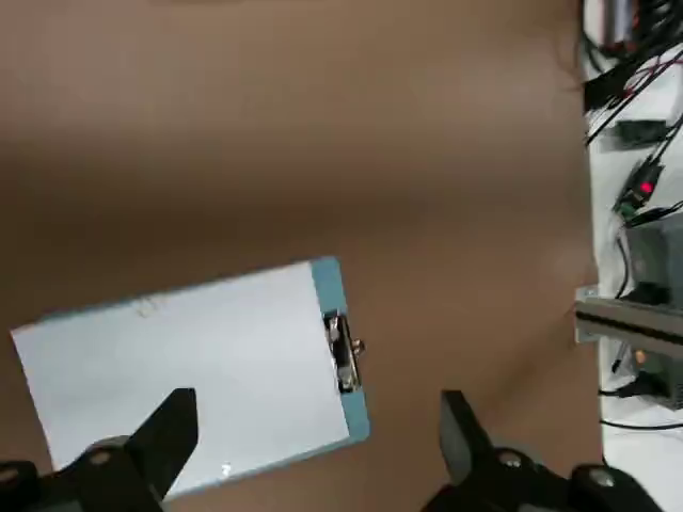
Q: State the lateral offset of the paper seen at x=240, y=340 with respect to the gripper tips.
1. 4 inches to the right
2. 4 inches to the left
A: 2.
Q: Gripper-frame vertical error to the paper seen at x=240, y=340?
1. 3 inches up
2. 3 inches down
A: 2.
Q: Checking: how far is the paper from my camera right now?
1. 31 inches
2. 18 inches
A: 2.
